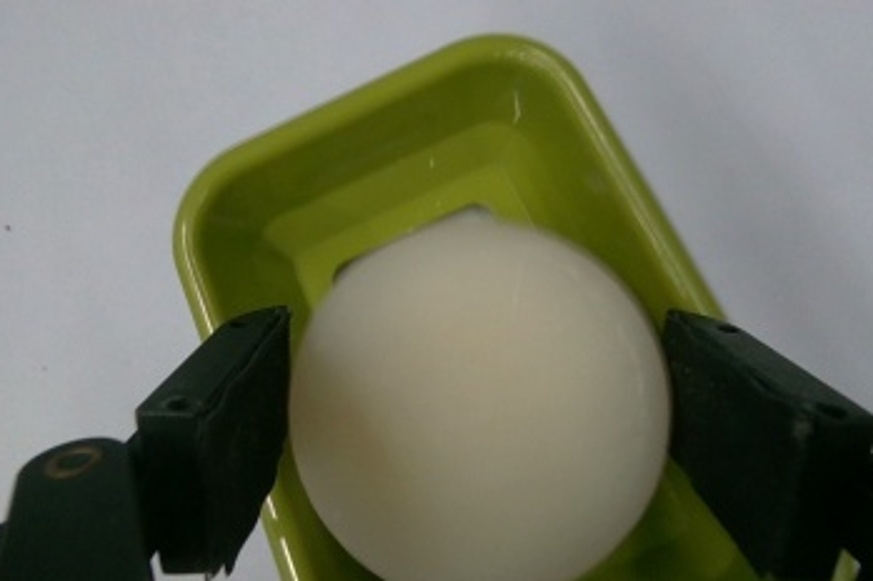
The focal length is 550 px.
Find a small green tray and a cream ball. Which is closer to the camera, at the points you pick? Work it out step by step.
Small green tray: at (476, 131), depth ≈ 12.9 cm
Cream ball: at (481, 396), depth ≈ 7.2 cm
Comparison: 7.2 < 12.9
Answer: cream ball
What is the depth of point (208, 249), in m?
0.115
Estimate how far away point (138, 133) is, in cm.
16.4
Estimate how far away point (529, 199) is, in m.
0.132
